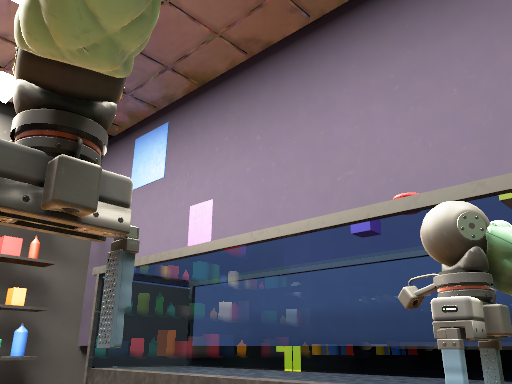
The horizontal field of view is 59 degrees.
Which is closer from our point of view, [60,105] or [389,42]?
[60,105]

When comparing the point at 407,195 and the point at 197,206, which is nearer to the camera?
the point at 407,195

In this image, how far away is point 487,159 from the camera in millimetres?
2661

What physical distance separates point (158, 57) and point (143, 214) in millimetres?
1758

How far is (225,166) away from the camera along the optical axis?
435.4 centimetres

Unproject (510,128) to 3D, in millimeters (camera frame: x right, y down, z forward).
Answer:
(1485, -370, 2615)

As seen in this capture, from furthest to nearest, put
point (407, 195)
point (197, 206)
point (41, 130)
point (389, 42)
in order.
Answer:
point (197, 206)
point (389, 42)
point (407, 195)
point (41, 130)

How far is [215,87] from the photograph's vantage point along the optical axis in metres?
4.810

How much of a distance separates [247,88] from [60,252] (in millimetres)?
3157

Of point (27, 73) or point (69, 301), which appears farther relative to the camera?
point (69, 301)

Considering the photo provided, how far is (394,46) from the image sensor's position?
10.924ft

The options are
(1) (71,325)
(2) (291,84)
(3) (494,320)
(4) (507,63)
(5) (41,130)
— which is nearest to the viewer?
(5) (41,130)

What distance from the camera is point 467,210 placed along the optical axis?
570 mm

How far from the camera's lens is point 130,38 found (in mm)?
285

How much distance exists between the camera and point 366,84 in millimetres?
3421

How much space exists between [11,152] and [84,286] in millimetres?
5891

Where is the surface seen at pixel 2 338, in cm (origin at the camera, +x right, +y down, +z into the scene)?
(-277.0, 160.1, 489.8)

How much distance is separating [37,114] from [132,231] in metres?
0.113

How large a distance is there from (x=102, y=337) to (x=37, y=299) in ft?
18.372

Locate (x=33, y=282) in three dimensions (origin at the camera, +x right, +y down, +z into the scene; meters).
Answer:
(-2.611, 1.062, 5.260)

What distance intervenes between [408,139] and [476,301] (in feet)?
8.816

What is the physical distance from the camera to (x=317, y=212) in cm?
343.8

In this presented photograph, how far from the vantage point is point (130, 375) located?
250.0 cm
